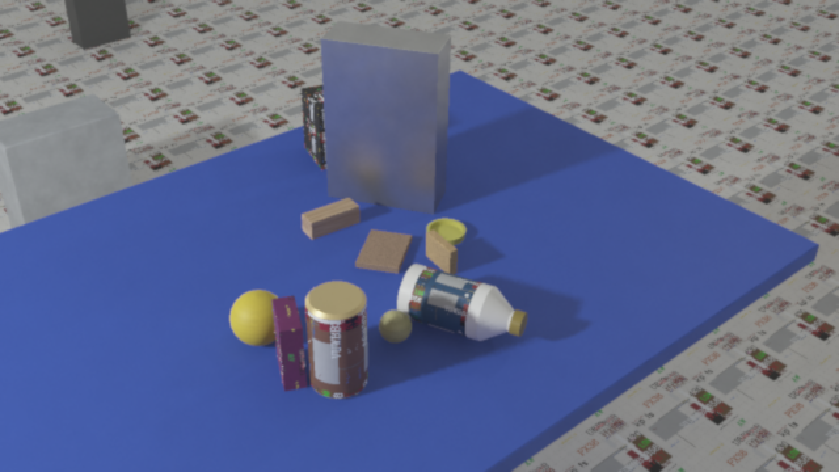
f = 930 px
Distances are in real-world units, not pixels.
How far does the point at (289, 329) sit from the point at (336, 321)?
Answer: Around 6.2 centimetres
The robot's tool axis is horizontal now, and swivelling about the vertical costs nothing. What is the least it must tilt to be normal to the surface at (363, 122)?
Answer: Around 0°
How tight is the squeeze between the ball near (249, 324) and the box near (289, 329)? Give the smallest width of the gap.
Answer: Around 0.8 centimetres
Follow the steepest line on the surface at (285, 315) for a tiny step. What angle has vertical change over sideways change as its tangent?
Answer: Around 0°
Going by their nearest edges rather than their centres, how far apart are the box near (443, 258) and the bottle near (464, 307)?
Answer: Around 5.6 centimetres
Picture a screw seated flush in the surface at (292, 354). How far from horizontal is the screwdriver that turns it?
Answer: Around 0°
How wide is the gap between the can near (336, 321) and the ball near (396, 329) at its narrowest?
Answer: Around 4.4 centimetres
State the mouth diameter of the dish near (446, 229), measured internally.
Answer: Around 4.7 centimetres
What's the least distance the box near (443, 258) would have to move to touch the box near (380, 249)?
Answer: Around 2.7 centimetres
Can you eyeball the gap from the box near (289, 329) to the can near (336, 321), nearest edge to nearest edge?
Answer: Around 0.5 centimetres
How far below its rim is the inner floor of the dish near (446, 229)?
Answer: Around 0.8 centimetres
